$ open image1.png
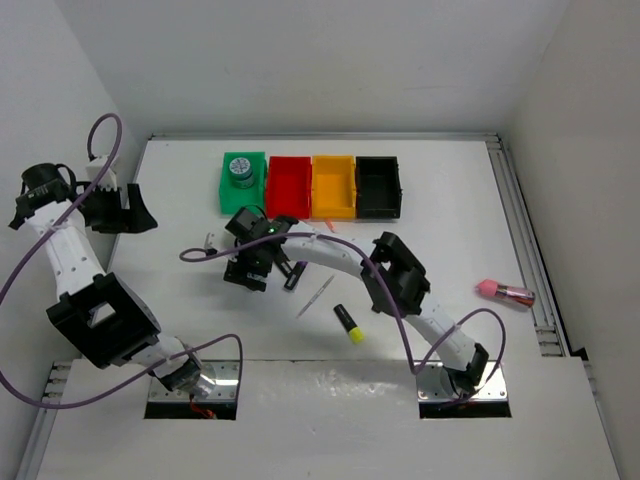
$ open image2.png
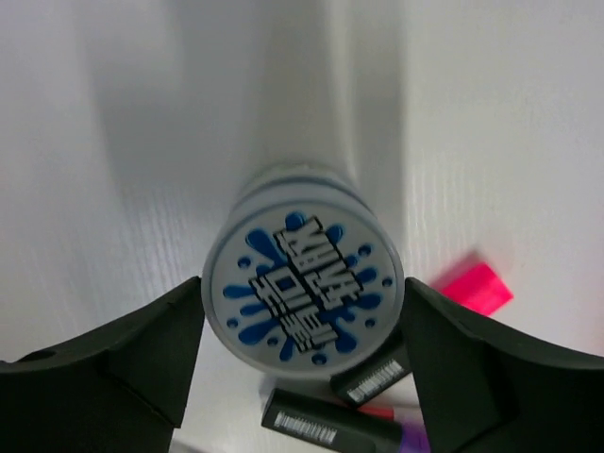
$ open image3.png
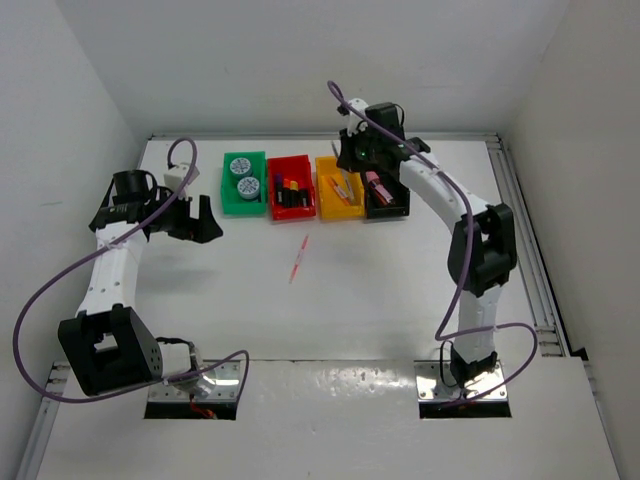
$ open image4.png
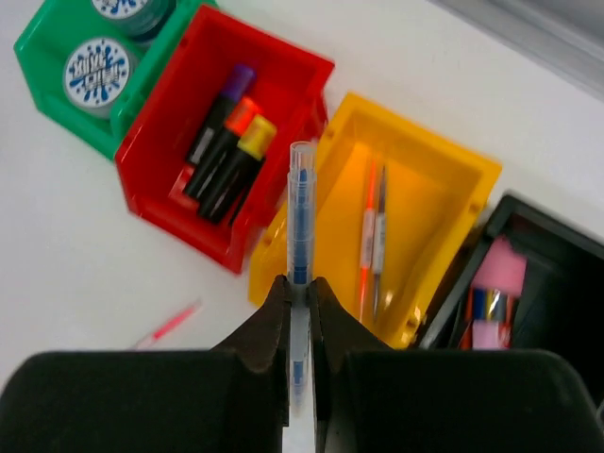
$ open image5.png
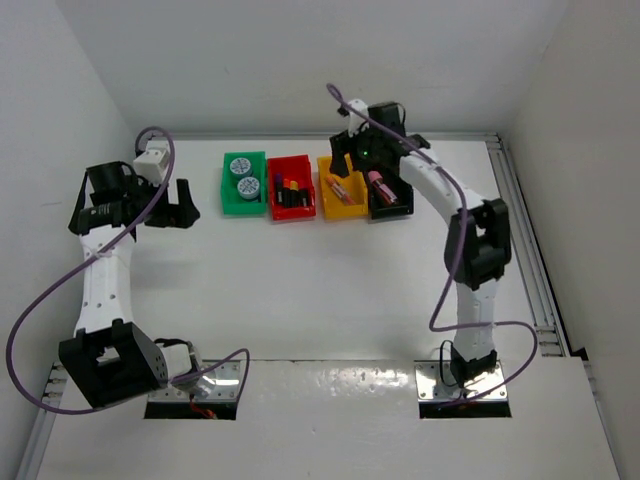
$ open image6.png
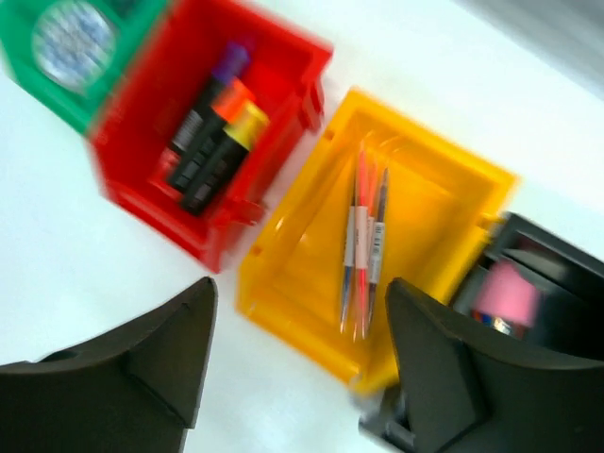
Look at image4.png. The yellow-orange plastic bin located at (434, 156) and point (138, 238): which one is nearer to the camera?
The yellow-orange plastic bin located at (434, 156)
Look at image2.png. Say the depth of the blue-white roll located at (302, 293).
0.115 m
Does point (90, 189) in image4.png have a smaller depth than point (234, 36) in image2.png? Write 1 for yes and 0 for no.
0
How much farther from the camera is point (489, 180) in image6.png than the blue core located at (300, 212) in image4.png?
0.105 m
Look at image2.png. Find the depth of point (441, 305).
0.110 m
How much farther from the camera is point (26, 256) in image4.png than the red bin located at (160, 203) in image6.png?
0.076 m
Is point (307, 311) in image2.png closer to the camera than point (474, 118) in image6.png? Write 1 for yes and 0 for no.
1
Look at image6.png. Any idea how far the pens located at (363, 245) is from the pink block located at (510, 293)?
0.108 m
